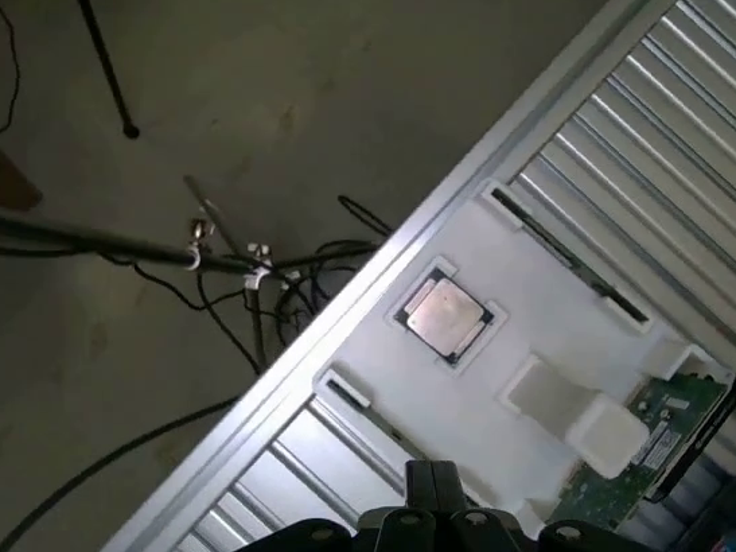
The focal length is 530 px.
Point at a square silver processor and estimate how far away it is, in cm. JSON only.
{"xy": [444, 318], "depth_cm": 35.4}
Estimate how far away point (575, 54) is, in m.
0.38
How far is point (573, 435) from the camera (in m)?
0.23
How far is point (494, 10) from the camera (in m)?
1.27
